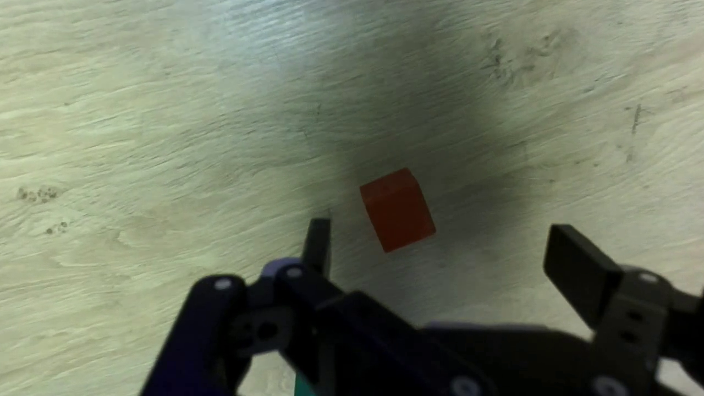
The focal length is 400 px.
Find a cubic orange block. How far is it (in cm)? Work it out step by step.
Pixel: (400, 213)
Edges: (384, 176), (411, 243)
Apparent span = √((411 - 384)² + (243 - 176)²) = 72 px
Physical span ≈ 5.1 cm
Distance from the camera = focal length · physical span / apparent span = 400 · 5.1 / 72 = 28.3 cm
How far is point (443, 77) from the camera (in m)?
0.277
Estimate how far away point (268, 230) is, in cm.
30.1
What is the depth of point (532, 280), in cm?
33.9
